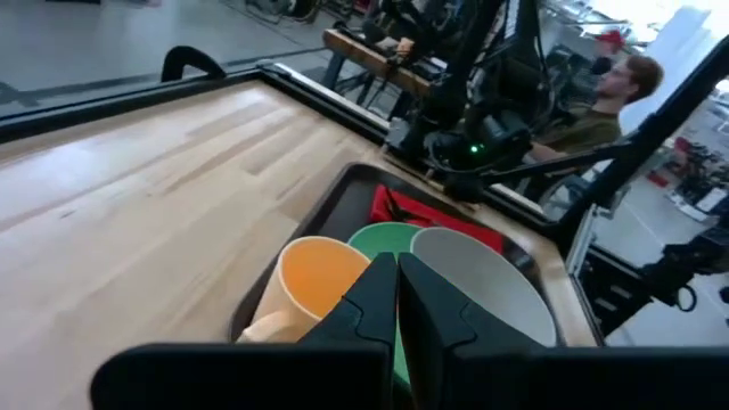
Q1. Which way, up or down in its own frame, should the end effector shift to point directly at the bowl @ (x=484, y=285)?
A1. down

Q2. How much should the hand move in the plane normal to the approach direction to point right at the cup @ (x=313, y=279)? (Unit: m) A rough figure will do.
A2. left by 0.06 / down by 0.11

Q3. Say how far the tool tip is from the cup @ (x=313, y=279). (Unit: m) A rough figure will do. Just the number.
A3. 0.22

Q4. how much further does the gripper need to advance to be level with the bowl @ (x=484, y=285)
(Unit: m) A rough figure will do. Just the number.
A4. 0.30

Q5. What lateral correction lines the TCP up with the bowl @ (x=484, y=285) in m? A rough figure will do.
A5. right by 0.13

